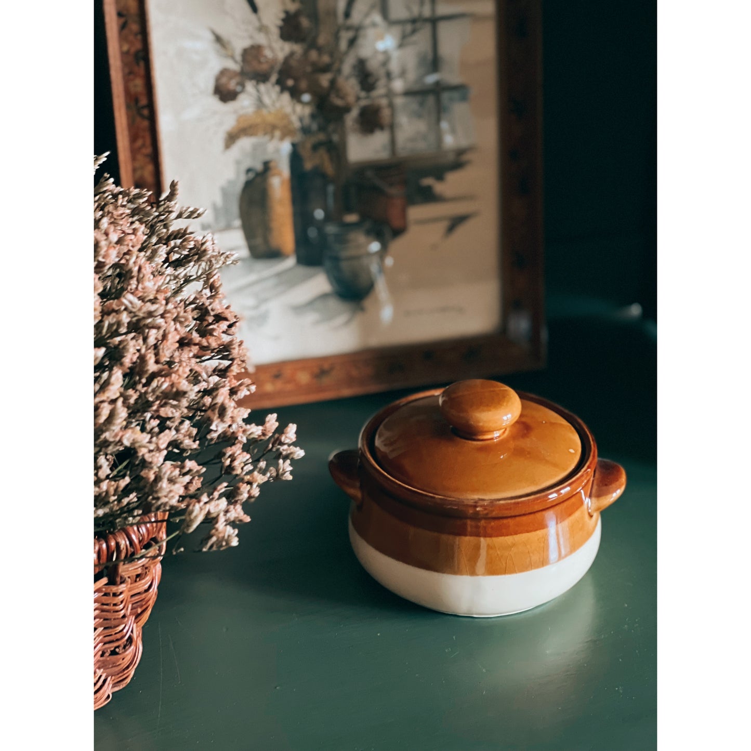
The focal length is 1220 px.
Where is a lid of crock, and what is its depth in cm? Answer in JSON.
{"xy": [477, 443], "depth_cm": 66.1}
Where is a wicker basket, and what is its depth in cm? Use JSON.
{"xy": [122, 602], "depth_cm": 58.7}
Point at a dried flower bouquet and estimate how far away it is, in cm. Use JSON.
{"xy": [169, 377], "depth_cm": 56.5}
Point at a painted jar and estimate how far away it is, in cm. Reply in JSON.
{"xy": [475, 499], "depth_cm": 63.1}
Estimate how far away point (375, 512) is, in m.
0.663
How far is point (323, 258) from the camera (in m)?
0.894
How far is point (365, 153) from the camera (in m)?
0.884
